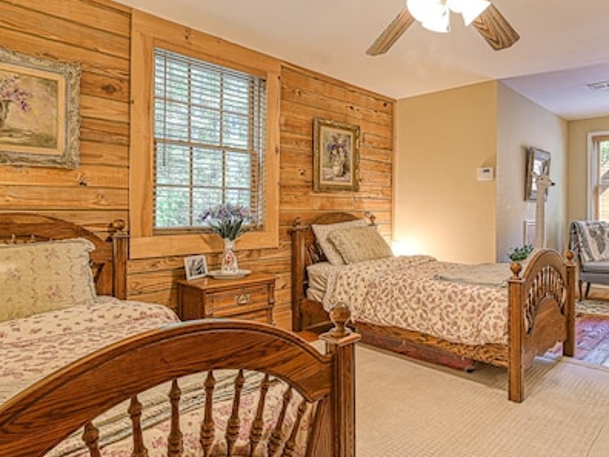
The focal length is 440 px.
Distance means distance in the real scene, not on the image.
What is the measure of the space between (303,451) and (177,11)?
290cm

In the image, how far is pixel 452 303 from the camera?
2.90 m

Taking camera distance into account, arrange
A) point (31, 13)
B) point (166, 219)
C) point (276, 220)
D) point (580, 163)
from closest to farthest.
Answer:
point (31, 13)
point (166, 219)
point (276, 220)
point (580, 163)

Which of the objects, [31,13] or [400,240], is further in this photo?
[400,240]

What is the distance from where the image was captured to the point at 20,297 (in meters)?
2.19

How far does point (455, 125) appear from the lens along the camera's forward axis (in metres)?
4.63

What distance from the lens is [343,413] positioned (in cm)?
137

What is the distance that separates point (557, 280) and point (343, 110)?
263 cm

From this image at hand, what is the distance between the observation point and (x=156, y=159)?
3265mm

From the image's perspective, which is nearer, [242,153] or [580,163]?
[242,153]

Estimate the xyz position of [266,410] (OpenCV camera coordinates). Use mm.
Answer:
(-99, 508, 1252)

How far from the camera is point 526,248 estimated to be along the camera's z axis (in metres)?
4.51

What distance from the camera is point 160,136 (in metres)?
3.31

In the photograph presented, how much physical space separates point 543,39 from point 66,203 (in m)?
3.52

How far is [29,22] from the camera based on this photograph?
2.70 m

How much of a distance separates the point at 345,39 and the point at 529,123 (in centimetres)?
292

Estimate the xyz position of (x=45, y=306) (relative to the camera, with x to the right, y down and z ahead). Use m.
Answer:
(-1.20, 0.37, 2.24)

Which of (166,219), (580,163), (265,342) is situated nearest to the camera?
(265,342)

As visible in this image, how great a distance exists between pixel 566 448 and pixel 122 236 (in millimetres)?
2822

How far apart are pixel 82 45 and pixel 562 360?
12.9ft

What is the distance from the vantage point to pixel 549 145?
5.61 meters

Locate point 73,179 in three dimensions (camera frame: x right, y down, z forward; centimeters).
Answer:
(-137, -29, 285)

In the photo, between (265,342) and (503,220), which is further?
(503,220)
